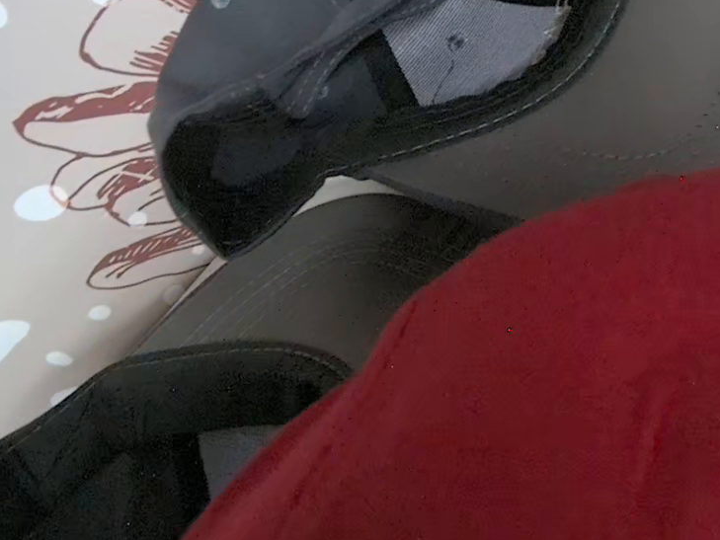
Looking through the camera, pixel (435, 75) is about 28.7 centimetres away.
Pixel (175, 367) sits 28.0 centimetres from the camera.
The distance between the lens and pixel (200, 70) is 24.6 centimetres.
Straight-line distance, pixel (233, 303) to pixel (79, 187): 11.0 centimetres.
Measured from the camera, pixel (251, 403) is 27.1 centimetres away.
